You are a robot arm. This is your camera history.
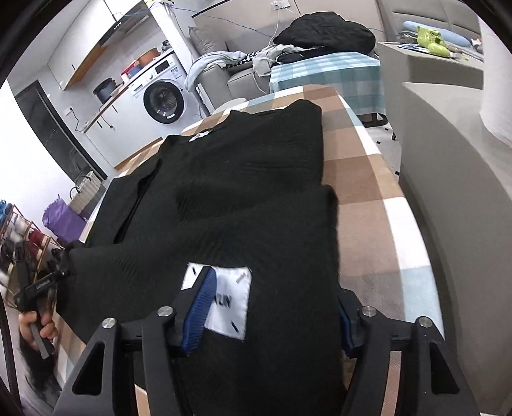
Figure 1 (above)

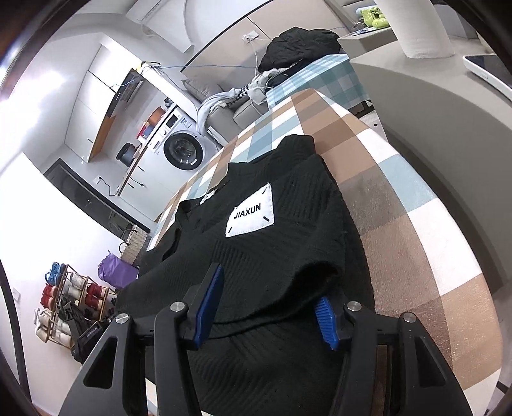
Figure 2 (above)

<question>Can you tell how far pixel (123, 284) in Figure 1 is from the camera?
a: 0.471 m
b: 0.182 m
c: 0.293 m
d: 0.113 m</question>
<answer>b: 0.182 m</answer>
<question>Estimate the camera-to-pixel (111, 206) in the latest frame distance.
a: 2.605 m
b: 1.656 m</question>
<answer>a: 2.605 m</answer>
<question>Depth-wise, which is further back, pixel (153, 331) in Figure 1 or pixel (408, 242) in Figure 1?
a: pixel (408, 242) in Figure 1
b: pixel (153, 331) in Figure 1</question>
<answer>a: pixel (408, 242) in Figure 1</answer>
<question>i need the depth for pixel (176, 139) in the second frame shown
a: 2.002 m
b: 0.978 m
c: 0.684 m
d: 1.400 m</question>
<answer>a: 2.002 m</answer>
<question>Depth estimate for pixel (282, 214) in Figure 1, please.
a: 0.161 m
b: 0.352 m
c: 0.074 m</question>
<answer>a: 0.161 m</answer>
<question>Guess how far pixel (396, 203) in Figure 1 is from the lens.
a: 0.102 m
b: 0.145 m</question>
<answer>b: 0.145 m</answer>
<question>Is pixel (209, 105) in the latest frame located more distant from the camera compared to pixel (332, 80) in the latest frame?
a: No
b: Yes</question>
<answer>b: Yes</answer>
